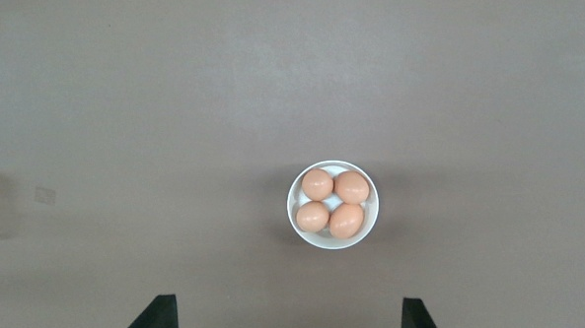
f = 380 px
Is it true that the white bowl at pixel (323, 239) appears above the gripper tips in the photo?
yes
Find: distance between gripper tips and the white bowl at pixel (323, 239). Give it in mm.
~359 millimeters
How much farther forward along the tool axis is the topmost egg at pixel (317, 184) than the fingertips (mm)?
~330 millimeters
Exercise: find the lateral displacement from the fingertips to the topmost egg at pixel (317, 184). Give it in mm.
13 millimeters right
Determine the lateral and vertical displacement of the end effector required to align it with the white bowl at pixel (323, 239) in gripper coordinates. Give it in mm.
21 millimeters right, 80 millimeters down
